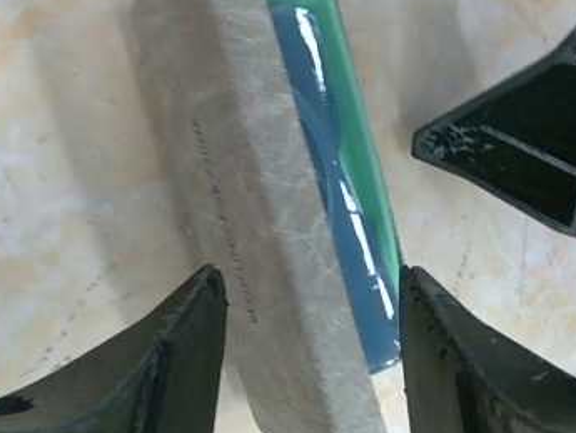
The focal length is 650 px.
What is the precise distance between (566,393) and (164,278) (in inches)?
7.37

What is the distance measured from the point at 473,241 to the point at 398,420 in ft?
0.29

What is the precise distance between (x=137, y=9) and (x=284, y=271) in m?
0.11

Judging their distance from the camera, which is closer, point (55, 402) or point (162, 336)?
point (55, 402)

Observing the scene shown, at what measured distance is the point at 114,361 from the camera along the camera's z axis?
0.09 meters

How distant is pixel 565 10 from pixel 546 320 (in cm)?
16.0

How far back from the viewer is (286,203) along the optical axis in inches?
6.93

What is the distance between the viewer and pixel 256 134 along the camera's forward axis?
0.568 feet

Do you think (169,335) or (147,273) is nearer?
(169,335)

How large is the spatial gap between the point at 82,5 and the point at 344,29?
108 mm

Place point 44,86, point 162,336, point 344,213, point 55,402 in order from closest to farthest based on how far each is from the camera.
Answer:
point 55,402 → point 162,336 → point 44,86 → point 344,213

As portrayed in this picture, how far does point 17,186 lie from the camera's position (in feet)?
0.74

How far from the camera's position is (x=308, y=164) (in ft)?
0.58

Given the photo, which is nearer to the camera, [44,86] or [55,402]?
[55,402]

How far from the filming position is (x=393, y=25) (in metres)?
0.29

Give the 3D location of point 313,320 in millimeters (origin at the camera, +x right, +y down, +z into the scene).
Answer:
(7, 28, 179)

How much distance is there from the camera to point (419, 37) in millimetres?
294

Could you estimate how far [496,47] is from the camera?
312mm

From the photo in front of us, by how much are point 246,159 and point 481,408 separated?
0.11 m

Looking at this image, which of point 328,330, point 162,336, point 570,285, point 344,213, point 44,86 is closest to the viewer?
point 162,336

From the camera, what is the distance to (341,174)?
0.26 m

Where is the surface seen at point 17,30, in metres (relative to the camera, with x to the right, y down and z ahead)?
(-0.093, -0.064, 0.225)

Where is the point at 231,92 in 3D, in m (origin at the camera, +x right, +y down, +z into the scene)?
(-0.015, -0.033, 0.174)
